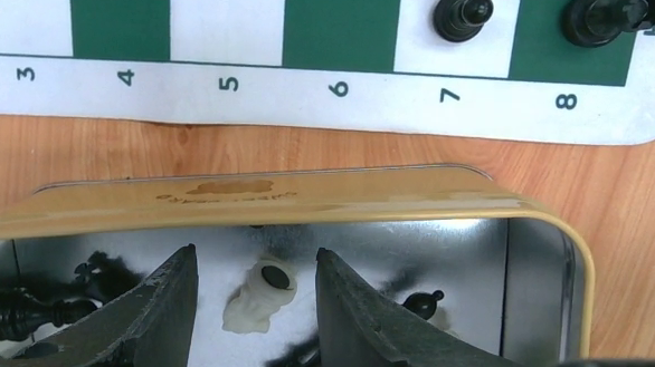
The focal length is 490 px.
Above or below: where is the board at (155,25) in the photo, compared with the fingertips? Above
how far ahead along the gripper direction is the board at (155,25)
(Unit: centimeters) 6.8 centimeters
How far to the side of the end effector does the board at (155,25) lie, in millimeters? Left by 34 millimeters
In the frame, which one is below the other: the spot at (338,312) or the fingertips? The spot at (338,312)
